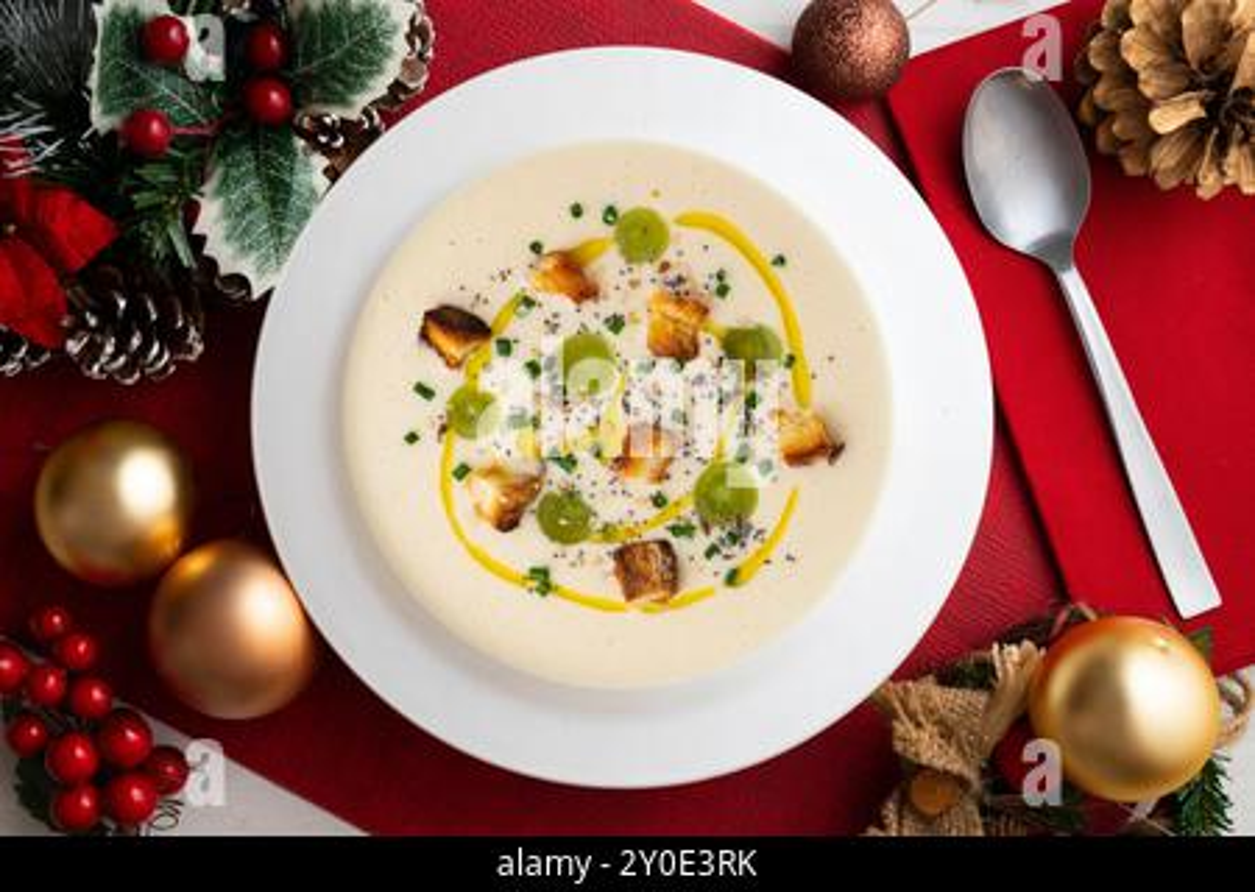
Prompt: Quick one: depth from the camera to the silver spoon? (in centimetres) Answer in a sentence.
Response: Along the camera's viewing axis, the silver spoon is 76 centimeters out.

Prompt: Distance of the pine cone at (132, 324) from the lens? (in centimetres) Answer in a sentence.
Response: Relative to the camera, the pine cone at (132, 324) sits at a depth of 72 centimeters.

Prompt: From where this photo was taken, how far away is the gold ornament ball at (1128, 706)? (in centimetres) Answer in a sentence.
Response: The distance between the lens and the gold ornament ball at (1128, 706) is 68 centimeters.

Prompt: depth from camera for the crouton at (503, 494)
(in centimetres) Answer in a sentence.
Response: The distance from the camera to the crouton at (503, 494) comes out to 71 centimeters.

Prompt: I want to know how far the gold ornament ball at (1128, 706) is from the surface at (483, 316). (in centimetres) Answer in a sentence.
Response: In the real scene, the gold ornament ball at (1128, 706) and the surface at (483, 316) are separated by 24 centimeters, point to point.

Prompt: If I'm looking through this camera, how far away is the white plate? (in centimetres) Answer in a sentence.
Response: In this image, the depth of the white plate is roughly 71 centimeters.

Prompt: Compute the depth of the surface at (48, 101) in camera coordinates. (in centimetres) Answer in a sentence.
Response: The z-distance from the camera to the surface at (48, 101) is 71 centimeters.

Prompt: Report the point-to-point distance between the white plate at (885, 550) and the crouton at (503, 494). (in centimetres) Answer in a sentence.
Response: In the real scene, the white plate at (885, 550) and the crouton at (503, 494) are separated by 13 centimeters, point to point.

